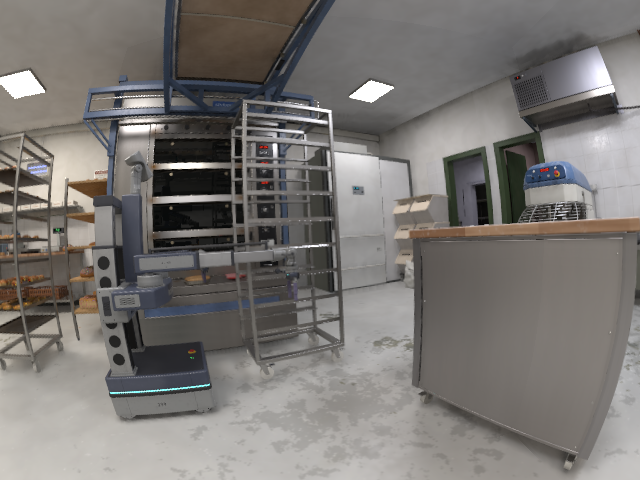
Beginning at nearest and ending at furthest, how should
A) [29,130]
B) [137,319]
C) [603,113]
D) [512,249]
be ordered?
[512,249] → [137,319] → [603,113] → [29,130]

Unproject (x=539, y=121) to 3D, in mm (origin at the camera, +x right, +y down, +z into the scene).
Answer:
(2883, -1556, 2733)

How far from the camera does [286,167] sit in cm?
174.5

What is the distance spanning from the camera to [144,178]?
1.354 meters

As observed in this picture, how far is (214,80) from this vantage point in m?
2.246

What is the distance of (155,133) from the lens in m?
2.308

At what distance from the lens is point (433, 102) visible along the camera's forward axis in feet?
14.115

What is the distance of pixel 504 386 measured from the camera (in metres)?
0.814

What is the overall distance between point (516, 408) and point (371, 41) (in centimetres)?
353.1

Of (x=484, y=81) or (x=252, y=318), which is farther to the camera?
(x=484, y=81)

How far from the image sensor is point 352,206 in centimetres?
458.4

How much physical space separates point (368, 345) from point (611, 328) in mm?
1838

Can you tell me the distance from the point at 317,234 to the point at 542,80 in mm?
4110

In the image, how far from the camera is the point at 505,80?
3.145 metres

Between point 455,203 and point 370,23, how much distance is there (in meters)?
3.227

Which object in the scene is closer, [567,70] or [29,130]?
[567,70]

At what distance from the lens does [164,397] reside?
44.56 inches

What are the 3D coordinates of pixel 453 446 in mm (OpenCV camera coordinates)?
(551, 852, 867)

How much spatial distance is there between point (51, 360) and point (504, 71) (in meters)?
6.158

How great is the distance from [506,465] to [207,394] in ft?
4.583

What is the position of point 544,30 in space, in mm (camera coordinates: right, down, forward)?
(2580, -2408, 1895)

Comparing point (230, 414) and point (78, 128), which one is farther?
point (78, 128)

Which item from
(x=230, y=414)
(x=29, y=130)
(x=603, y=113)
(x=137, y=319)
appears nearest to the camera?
(x=230, y=414)
